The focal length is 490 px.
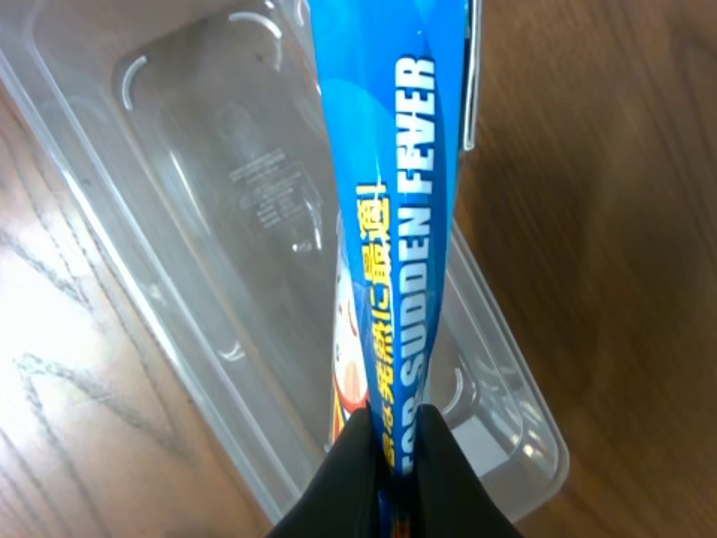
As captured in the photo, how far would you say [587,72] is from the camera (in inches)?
12.32

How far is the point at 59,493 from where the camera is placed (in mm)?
302

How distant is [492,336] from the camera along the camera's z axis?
319 mm

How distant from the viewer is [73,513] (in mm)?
303

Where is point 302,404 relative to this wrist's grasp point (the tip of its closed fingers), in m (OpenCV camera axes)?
(-0.042, 0.051, 0.216)

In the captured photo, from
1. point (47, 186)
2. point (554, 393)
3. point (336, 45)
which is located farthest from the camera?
point (554, 393)

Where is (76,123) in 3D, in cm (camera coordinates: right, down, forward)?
(-16.2, -8.4, 29.1)

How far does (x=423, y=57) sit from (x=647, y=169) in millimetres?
320

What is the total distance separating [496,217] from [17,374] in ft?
1.00

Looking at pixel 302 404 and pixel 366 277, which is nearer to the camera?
pixel 366 277

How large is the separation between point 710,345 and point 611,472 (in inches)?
4.62

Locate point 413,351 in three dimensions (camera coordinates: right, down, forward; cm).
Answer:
(0.8, 1.2, 7.3)

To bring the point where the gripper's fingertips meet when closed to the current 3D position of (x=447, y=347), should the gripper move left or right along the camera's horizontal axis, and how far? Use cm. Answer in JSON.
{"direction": "right", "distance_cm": 5.2}

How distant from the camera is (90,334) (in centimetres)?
29.8

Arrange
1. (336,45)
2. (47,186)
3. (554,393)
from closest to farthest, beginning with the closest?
(336,45) → (47,186) → (554,393)

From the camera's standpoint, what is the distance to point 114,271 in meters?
0.30

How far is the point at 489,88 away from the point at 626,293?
0.558ft

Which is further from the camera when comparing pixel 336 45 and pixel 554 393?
pixel 554 393

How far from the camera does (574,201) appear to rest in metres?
0.32

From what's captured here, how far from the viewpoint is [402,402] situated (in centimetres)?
7.3

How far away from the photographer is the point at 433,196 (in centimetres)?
7.1

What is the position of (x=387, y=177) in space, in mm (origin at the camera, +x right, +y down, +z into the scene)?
(4, -13, 68)

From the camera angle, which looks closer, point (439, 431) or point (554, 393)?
point (439, 431)

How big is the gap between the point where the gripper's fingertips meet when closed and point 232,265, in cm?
22.7

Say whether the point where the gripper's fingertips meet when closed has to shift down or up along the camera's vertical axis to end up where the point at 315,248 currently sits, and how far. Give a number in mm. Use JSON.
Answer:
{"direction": "up", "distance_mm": 47}

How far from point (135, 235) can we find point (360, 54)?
26.6 centimetres

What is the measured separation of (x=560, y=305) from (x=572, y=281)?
0.02 m
